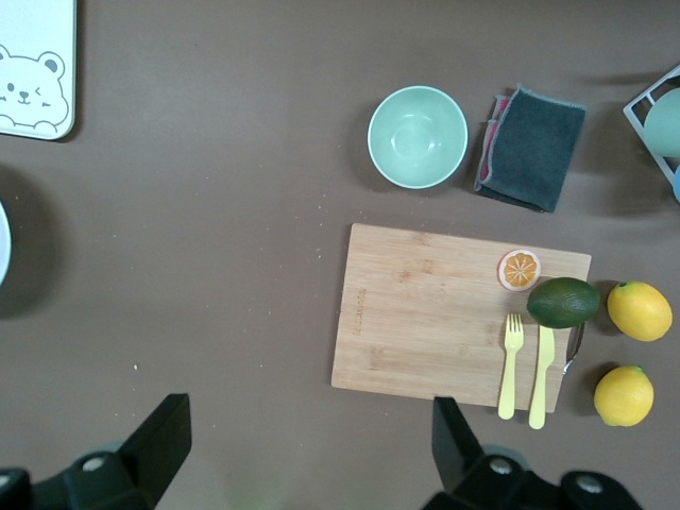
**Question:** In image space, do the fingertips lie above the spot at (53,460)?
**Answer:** yes

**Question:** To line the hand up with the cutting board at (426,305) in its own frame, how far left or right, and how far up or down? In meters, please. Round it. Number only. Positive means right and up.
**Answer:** [+0.13, -0.05]

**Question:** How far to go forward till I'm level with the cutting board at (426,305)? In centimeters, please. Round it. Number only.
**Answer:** 40

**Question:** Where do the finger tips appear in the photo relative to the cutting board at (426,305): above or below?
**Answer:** below

